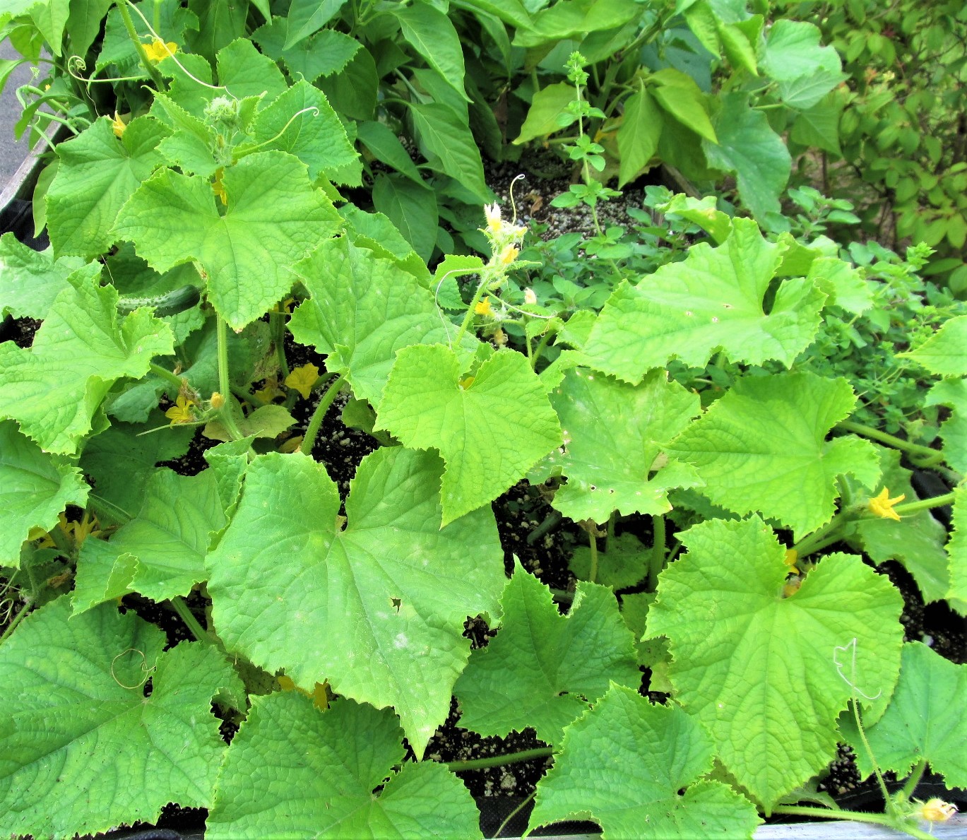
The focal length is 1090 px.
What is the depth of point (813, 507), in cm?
81.0
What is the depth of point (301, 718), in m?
0.737
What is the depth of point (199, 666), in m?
0.784
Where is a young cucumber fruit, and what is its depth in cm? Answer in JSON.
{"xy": [162, 302], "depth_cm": 92.5}
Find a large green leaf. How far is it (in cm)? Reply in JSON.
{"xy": [356, 583], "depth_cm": 73.7}
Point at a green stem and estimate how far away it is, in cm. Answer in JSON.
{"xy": [850, 817], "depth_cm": 76.8}
